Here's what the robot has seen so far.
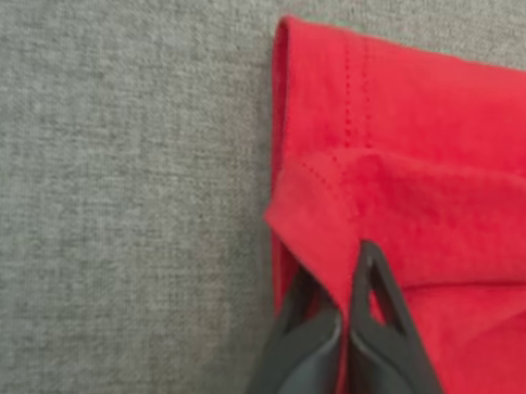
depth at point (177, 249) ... 11.1 cm.
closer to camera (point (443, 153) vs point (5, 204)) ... Point (5, 204).
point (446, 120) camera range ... 13.5 cm.
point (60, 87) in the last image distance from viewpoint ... 11.4 cm.
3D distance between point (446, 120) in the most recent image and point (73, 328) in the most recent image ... 9.9 cm.
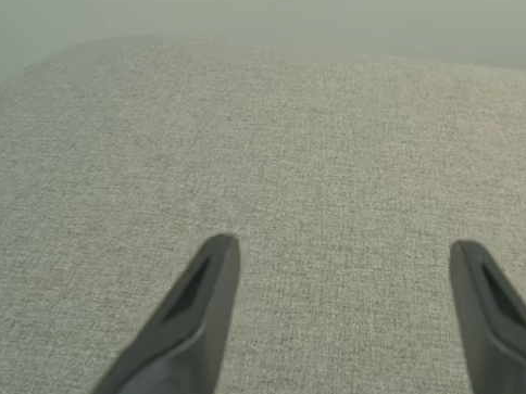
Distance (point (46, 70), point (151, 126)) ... 13.2 cm.
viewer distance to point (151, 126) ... 34.7 cm.
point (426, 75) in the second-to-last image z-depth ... 13.6 cm.
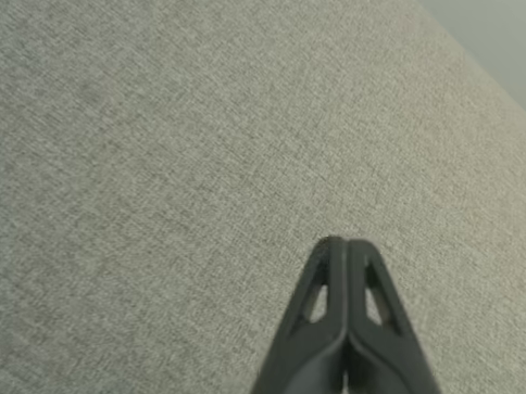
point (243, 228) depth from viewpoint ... 19.2 cm.
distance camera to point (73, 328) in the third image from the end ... 10.2 cm.
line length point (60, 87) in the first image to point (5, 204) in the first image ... 2.6 cm.
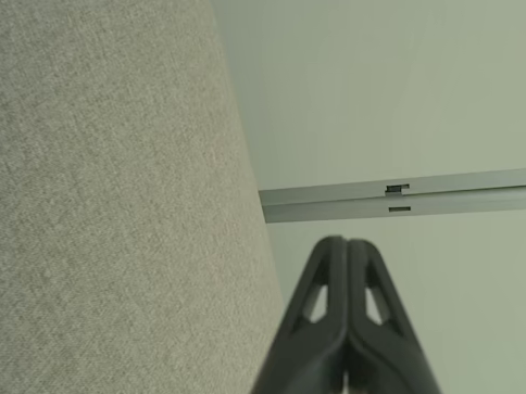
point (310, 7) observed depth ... 66.7 cm.
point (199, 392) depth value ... 31.2 cm.
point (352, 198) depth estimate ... 80.6 cm.
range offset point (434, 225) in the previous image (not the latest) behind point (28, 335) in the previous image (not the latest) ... 10.8 cm.
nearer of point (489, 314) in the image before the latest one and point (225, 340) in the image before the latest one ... Point (225, 340) in the image before the latest one.
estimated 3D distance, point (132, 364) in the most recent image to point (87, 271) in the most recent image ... 5.5 cm.
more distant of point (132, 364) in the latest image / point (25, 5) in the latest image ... Point (132, 364) in the latest image.
